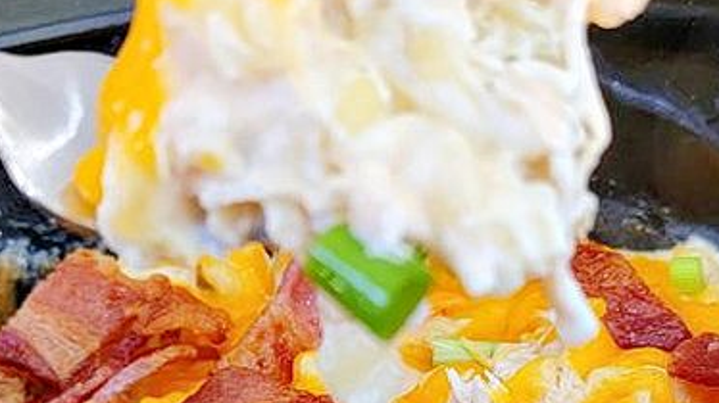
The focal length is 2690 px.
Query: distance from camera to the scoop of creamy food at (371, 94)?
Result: around 32.3 cm
